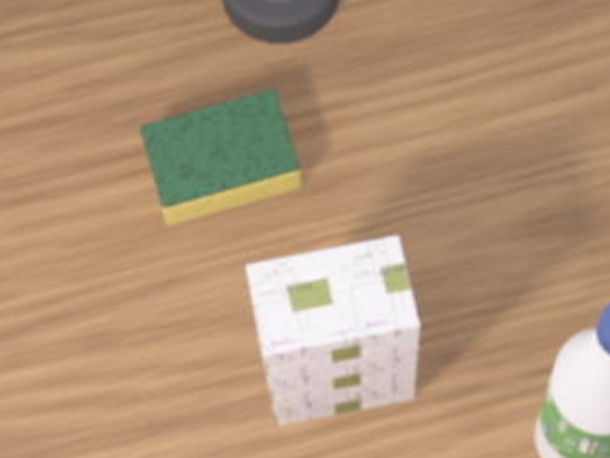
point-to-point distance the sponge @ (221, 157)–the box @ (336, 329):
22 centimeters
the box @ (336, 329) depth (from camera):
105 centimeters
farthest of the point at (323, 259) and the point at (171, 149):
The point at (171, 149)
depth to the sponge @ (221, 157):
123 centimeters
